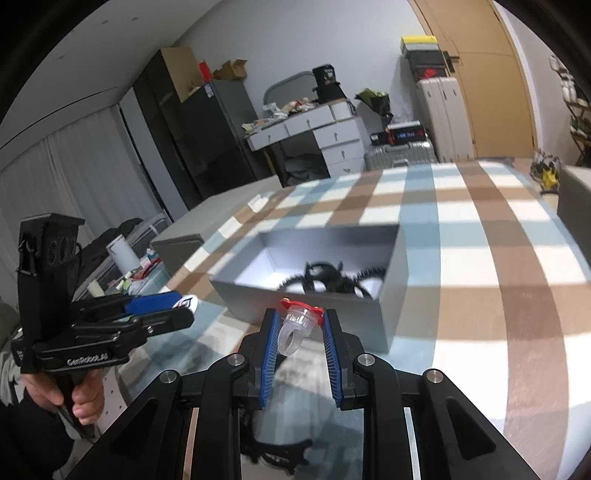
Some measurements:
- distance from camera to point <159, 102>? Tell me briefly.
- Close to 1.81 m.
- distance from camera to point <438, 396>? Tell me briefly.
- Close to 0.05 m.
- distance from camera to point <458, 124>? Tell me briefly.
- Close to 1.05 m.
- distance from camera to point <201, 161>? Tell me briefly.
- Close to 2.12 m.
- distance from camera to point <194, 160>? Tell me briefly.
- Close to 2.19 m.
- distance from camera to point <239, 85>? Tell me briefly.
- Close to 1.79 m.
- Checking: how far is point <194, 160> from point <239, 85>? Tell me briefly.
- About 0.97 m apart.
